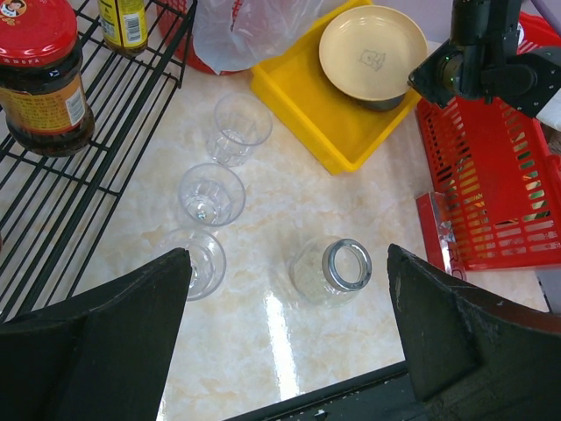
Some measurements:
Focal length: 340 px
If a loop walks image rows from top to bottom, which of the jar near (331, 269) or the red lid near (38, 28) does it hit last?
The jar
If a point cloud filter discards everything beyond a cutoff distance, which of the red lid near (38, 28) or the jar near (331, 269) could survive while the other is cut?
The red lid
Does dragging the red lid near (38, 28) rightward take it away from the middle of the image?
No
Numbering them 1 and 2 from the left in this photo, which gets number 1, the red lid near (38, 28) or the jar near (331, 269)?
The red lid
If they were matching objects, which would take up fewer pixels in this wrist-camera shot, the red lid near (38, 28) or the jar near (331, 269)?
The jar
